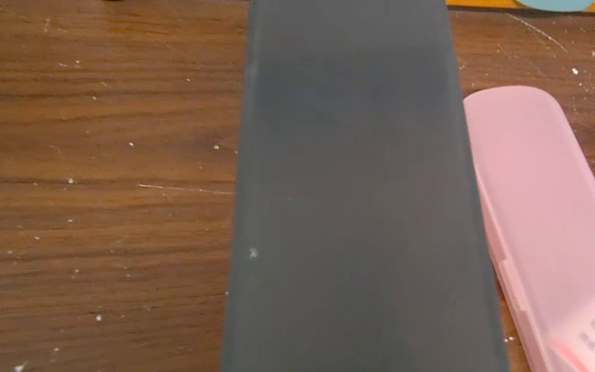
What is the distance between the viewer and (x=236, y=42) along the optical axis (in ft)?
0.806

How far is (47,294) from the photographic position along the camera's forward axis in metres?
0.192

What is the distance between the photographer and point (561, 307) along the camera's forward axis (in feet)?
0.543

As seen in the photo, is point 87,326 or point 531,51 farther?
point 531,51

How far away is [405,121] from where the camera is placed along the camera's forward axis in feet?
0.365

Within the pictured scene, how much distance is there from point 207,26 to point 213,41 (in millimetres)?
11

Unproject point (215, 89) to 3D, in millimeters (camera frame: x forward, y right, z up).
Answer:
(233, -42, 49)

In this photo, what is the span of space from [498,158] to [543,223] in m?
0.041

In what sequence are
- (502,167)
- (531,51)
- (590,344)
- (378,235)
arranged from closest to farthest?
(378,235), (590,344), (502,167), (531,51)

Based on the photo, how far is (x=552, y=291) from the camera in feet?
0.553

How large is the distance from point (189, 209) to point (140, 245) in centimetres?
2.6

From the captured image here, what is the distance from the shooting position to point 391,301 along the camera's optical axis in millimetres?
90

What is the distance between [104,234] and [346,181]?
0.458 feet

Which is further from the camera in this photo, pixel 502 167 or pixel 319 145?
pixel 502 167

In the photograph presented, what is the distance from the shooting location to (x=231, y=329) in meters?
0.093

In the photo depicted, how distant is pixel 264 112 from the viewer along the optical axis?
0.116 meters

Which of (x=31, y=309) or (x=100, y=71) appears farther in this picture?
(x=100, y=71)

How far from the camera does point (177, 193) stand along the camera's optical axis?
0.209 m

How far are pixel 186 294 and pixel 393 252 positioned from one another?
0.124 m

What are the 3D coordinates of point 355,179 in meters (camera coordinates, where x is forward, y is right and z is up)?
(0.104, 0.016, 0.001)

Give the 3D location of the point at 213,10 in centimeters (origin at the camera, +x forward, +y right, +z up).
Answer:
(25.4, -4.6, 9.7)

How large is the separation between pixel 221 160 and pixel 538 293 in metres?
0.174

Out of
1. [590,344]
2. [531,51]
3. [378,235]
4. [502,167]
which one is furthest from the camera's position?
[531,51]
